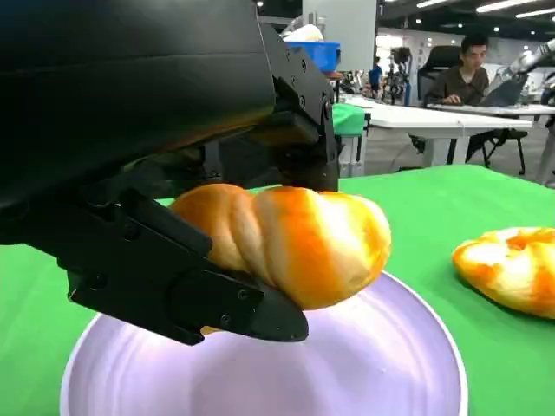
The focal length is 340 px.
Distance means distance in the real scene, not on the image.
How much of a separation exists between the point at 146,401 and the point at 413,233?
0.984 feet

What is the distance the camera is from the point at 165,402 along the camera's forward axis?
16.7cm

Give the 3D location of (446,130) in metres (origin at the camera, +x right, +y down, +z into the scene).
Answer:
(0.499, -0.242, 1.035)

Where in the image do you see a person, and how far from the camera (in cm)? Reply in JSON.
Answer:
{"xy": [469, 74], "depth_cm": 257.7}

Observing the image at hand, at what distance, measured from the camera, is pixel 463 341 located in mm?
213

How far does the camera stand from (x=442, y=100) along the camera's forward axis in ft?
8.224

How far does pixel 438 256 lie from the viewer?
319 mm

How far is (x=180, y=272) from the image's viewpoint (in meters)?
0.088

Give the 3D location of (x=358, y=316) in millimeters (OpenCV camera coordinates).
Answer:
(51, 72, 228)

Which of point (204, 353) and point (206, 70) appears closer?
point (206, 70)

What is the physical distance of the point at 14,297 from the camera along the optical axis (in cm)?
25.3

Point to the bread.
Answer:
(303, 242)

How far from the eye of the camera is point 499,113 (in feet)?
6.655

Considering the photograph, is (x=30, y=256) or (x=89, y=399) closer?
(x=89, y=399)

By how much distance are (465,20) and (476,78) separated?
8.575 ft

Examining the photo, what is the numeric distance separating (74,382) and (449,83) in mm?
3061

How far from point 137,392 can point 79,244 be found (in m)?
0.131

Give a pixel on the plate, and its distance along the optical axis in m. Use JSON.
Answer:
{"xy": [372, 364], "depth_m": 0.192}

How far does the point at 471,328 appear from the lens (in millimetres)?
223

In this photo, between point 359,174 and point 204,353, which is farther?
point 359,174
